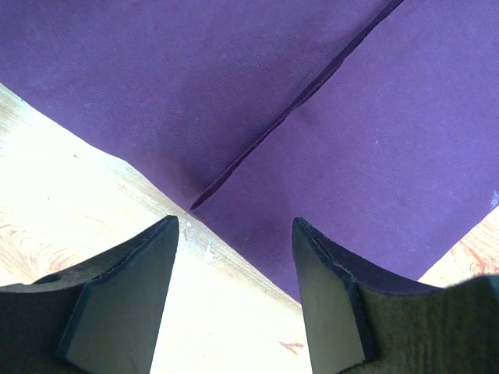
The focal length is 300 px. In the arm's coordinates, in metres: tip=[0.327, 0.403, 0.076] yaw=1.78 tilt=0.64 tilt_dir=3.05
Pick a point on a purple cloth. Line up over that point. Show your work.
Purple cloth: at (172, 86)
Going straight down, the gripper lands at: (231, 219)
Offset right in the picture ≈ -0.026 m
Offset up in the picture ≈ 0.066 m
Picture right, in the arm's axes = (cos(yaw), sin(yaw)) = (cos(1.78), sin(1.78)) = (-0.208, 0.978)
Picture up, in the arm's axes = (-sin(yaw), cos(yaw)) = (-0.978, -0.208)
Move = offset right · picture right + offset up · picture up = -0.026 · (-0.208, 0.978) + 0.066 · (-0.978, -0.208) = (-0.059, -0.039) m
New position = tip + move = (0.327, 0.403) + (-0.059, -0.039) = (0.268, 0.364) m
Distance to move = √((-0.059)² + (-0.039)²) = 0.071 m
Lined up before moving (within 0.02 m)? 0.071 ≥ 0.02, so no
